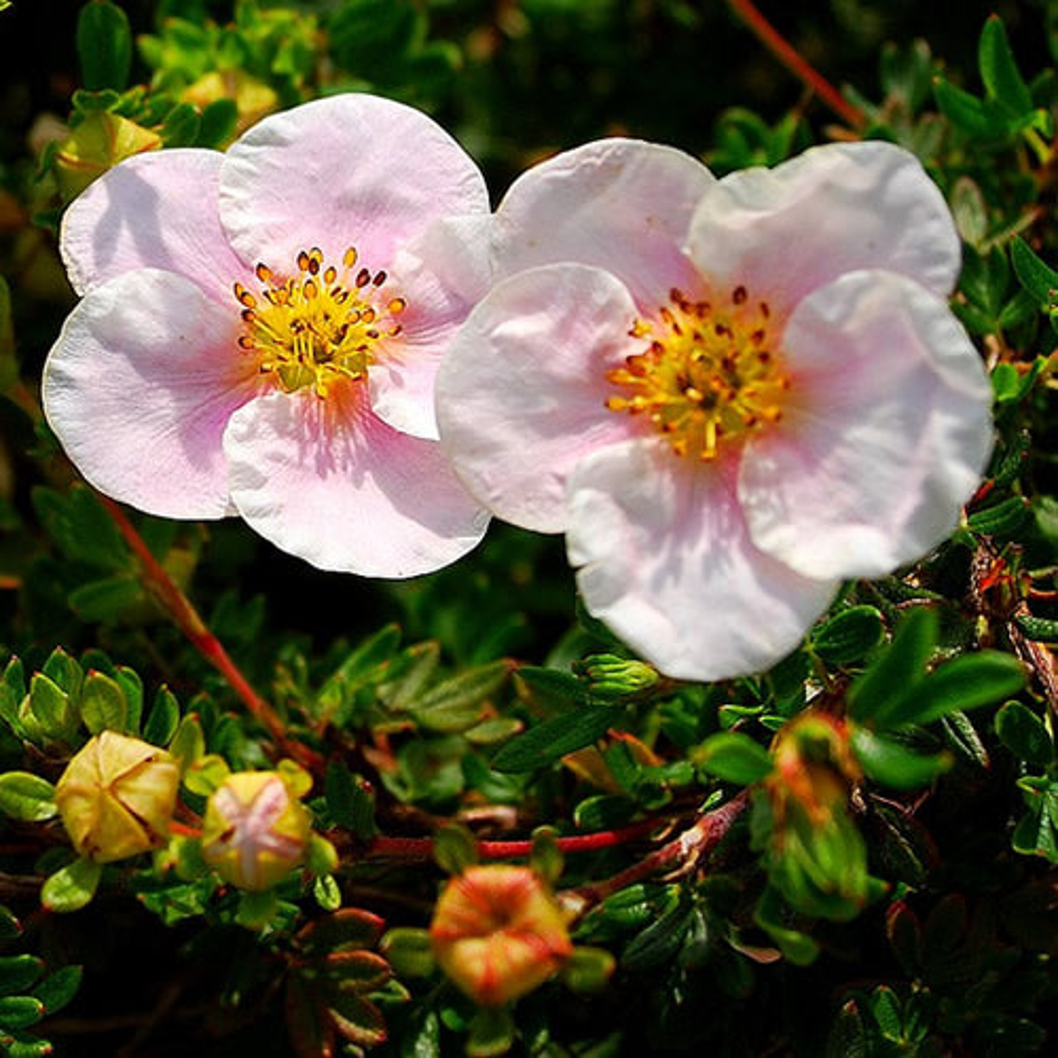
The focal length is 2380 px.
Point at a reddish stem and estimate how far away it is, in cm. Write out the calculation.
Location: (515, 847)
Edges: (369, 851), (657, 828)
Size in pixels = √((657 − 369)² + (851 − 828)²) = 289 px
Physical size ≈ 1.9 cm
Depth = focal length × physical size ÷ size in pixels = 2380 × 1.9 ÷ 289 = 15.6 cm
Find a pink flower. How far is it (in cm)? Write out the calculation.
Location: (722, 386)
Edges: (439, 386), (989, 390)
Size in pixels = √((989 − 439)² + (390 − 386)²) = 550 px
Physical size ≈ 3.4 cm
Depth = focal length × physical size ÷ size in pixels = 2380 × 3.4 ÷ 550 = 14.7 cm
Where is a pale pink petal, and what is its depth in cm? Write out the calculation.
Location: (868, 432)
Edges: (824, 576), (915, 284)
Size in pixels = √((915 − 824)² + (576 − 284)²) = 306 px
Physical size ≈ 1.8 cm
Depth = focal length × physical size ÷ size in pixels = 2380 × 1.8 ÷ 306 = 14.0 cm
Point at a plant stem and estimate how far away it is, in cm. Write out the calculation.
Location: (206, 637)
Edges: (100, 496), (309, 769)
Size in pixels = √((309 − 100)² + (769 − 496)²) = 344 px
Physical size ≈ 2.5 cm
Depth = focal length × physical size ÷ size in pixels = 2380 × 2.5 ÷ 344 = 17.3 cm
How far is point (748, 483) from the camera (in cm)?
14.7
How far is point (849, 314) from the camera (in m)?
0.143
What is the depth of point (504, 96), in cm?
22.7
